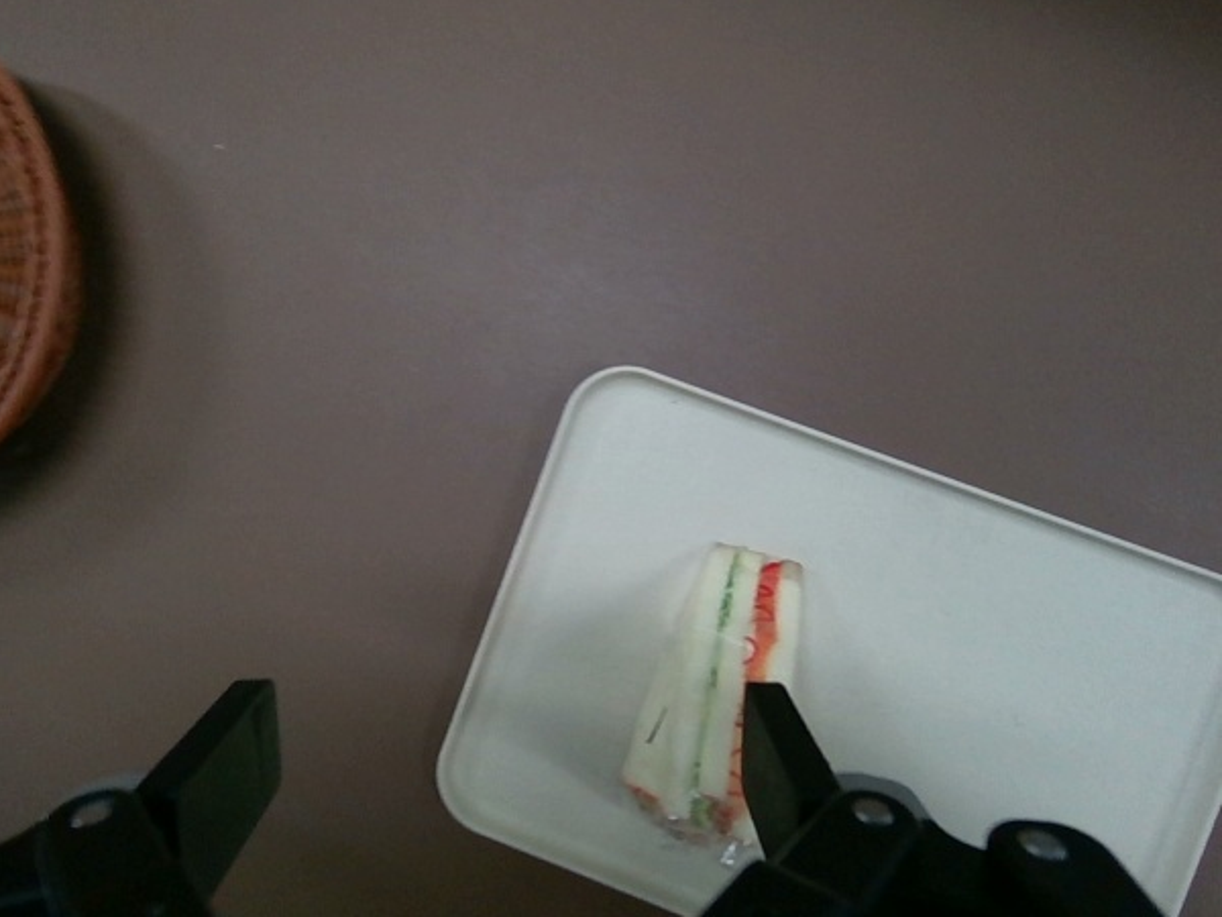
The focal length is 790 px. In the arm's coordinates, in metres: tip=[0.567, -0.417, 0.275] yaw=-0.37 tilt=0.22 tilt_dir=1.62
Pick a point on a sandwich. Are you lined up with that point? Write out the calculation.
Sandwich: pixel (715, 689)
Going straight down, the gripper lands at: (596, 552)
Gap right in the picture ≈ 0.058 m
Gap up in the picture ≈ -0.058 m
Picture right, in the arm's axes = (cos(yaw), sin(yaw)) = (cos(-0.37), sin(-0.37)) = (0.932, -0.362)
Picture up, in the arm's axes = (-sin(yaw), cos(yaw)) = (0.362, 0.932)
Move = gap right · picture right + gap up · picture up = 0.058 · (0.932, -0.362) + (-0.058) · (0.362, 0.932) = (0.033, -0.075) m
New position = tip + move = (0.567, -0.417) + (0.033, -0.075) = (0.600, -0.492) m
Distance to move = √(0.033² + (-0.075)²) = 0.082 m
Lined up (within 0.02 m)? 0.082 ≥ 0.02, so no
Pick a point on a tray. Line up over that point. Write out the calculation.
Tray: pixel (978, 612)
Going straight down, the gripper lands at: (596, 552)
Gap right in the picture ≈ 0.199 m
Gap up in the picture ≈ -0.033 m
Picture right, in the arm's axes = (cos(yaw), sin(yaw)) = (cos(-0.37), sin(-0.37)) = (0.932, -0.362)
Picture up, in the arm's axes = (-sin(yaw), cos(yaw)) = (0.362, 0.932)
Move = gap right · picture right + gap up · picture up = 0.199 · (0.932, -0.362) + (-0.033) · (0.362, 0.932) = (0.174, -0.103) m
New position = tip + move = (0.567, -0.417) + (0.174, -0.103) = (0.741, -0.520) m
Distance to move = √(0.174² + (-0.103)²) = 0.202 m
Lined up before moving (within 0.02 m)? 0.202 ≥ 0.02, so no
